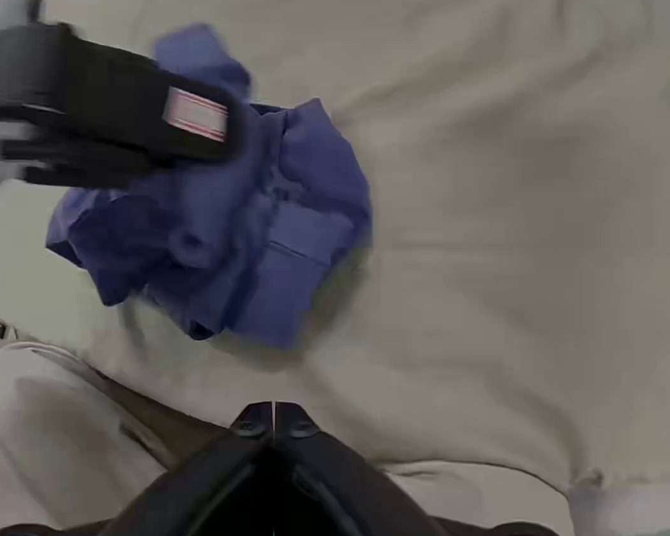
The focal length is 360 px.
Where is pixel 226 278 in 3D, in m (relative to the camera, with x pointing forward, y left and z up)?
(0.207, 0.064, -0.007)

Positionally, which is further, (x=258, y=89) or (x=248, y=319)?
(x=258, y=89)

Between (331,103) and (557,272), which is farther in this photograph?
(331,103)

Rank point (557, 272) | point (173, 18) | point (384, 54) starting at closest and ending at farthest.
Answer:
point (557, 272)
point (384, 54)
point (173, 18)

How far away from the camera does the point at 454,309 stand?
0.707ft

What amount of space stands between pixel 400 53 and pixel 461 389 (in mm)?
241

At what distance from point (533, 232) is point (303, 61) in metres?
0.221

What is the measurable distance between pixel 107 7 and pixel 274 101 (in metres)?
0.500

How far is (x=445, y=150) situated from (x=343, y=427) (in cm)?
19.3

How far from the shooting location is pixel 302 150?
22.2 cm

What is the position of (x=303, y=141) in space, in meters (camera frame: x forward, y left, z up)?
(0.222, 0.019, 0.081)

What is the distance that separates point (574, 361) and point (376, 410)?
0.416 feet

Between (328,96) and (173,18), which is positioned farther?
(173,18)

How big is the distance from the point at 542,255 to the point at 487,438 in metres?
0.113

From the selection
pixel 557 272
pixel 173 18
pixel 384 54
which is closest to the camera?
pixel 557 272

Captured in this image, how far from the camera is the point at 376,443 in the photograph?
8.35 inches

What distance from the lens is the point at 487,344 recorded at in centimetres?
20.6

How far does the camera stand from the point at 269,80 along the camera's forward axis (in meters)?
0.278

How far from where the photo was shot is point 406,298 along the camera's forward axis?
22.4cm

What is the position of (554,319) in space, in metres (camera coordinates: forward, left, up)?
(0.196, -0.135, -0.032)

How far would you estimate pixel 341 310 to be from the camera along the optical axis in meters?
0.233

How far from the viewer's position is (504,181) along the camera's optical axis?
0.217m

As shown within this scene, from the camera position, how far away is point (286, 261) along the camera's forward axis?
0.709 ft
